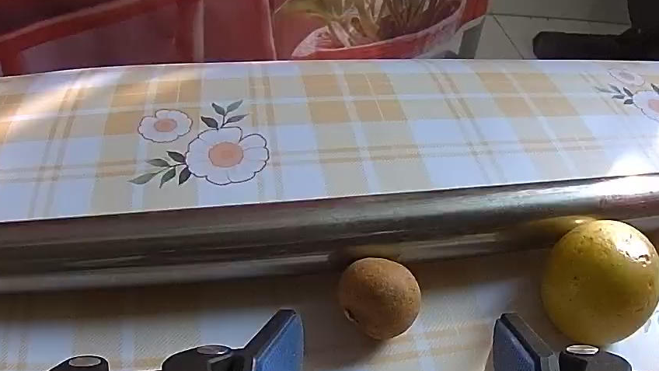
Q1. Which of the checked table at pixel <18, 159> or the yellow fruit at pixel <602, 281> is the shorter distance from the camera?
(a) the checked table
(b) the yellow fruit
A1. b

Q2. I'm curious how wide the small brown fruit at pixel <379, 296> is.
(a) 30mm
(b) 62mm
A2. a

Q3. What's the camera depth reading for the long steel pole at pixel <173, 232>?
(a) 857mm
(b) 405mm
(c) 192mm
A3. c

